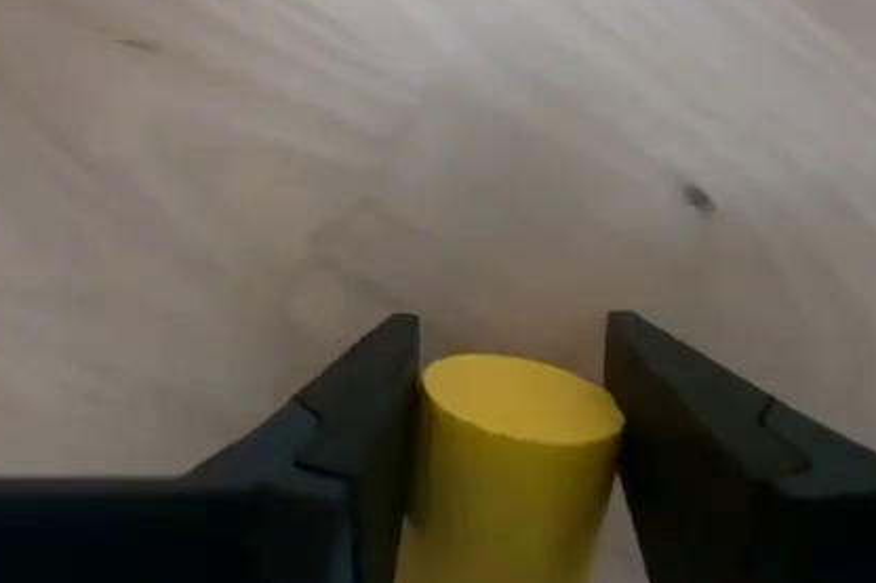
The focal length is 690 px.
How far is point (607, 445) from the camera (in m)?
0.088
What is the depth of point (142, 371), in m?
0.128
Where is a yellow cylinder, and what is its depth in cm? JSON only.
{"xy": [519, 430], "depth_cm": 8.5}
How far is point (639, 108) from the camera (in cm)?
11.4
